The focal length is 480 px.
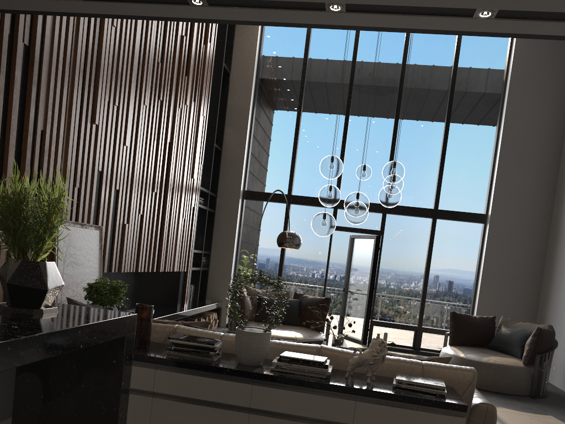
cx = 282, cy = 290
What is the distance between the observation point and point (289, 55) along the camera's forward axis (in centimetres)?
867

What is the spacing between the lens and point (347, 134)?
858 centimetres

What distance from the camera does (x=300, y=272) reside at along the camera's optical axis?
28.9 feet

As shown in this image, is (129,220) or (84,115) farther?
(129,220)

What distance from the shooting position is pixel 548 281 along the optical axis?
7714 millimetres

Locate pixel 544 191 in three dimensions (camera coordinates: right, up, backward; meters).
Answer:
(4.28, 1.61, -7.89)

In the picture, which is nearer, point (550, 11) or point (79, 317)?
point (79, 317)

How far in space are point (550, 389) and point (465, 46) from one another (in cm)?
576

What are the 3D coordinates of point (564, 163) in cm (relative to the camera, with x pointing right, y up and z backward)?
(448, 202, -768)

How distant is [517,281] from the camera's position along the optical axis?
802 cm

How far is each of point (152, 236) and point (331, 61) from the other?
16.5ft

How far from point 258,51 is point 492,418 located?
7.81 meters

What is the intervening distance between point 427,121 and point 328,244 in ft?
8.95

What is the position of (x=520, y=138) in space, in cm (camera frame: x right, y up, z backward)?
(390, 249, -791)

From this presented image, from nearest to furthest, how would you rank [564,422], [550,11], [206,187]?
[550,11]
[564,422]
[206,187]

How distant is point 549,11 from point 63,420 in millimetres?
2684

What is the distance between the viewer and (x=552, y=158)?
785cm

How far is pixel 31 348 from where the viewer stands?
0.86m

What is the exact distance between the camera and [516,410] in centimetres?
532

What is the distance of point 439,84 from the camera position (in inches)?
327

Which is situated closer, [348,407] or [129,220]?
[348,407]

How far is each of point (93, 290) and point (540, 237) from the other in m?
7.38

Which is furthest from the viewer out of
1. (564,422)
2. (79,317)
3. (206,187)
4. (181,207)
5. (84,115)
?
(206,187)
